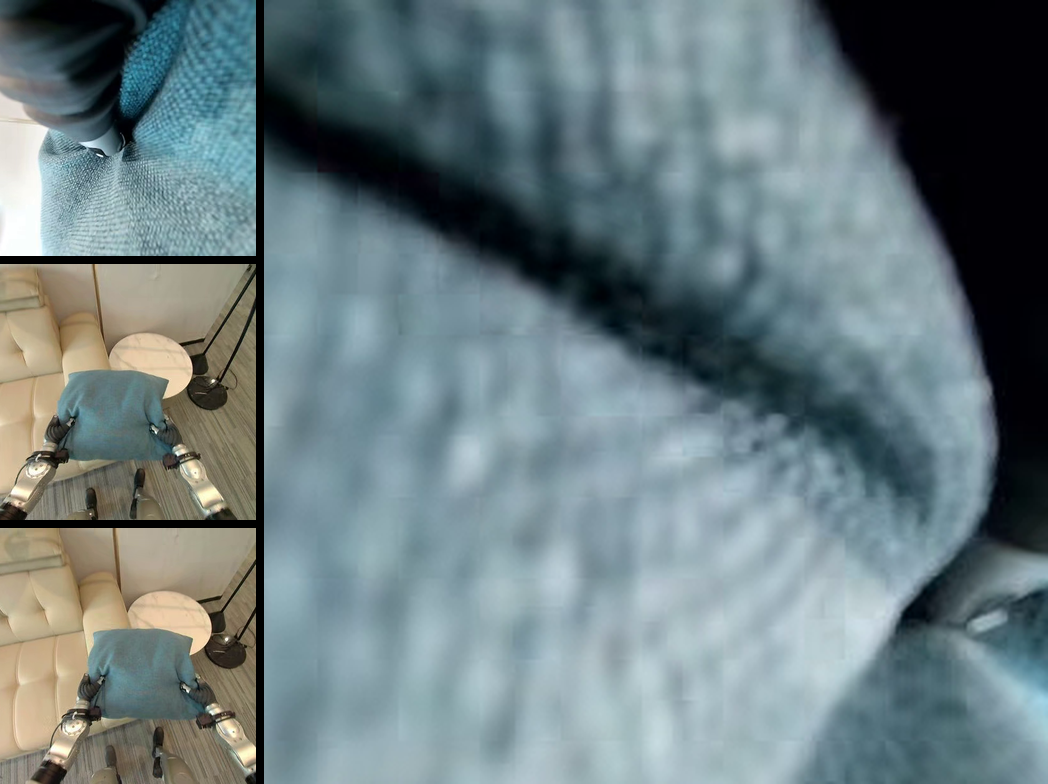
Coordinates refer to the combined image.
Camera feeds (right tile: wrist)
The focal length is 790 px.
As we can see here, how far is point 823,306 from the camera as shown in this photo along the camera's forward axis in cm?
6.9

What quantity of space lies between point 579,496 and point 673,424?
1.1 cm

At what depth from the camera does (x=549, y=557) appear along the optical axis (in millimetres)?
55

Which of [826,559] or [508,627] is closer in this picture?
[508,627]

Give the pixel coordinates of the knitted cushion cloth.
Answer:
(372, 612)

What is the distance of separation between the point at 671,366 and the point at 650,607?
0.02 metres

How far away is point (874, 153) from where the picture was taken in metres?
0.07

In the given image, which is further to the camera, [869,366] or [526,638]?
[869,366]

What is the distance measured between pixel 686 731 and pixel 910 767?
0.86 inches

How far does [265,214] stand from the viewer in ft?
0.17

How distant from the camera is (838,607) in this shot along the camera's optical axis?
75mm

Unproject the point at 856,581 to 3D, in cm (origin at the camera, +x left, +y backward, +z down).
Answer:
(-2.0, -7.7, 1.9)

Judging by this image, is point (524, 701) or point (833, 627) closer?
point (524, 701)

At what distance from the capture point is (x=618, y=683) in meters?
0.06

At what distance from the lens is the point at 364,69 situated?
0.172 ft

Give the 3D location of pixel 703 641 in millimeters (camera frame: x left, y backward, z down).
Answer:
(-4, -65, 21)

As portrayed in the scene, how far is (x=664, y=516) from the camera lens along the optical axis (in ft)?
0.21

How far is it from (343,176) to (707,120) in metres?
0.02
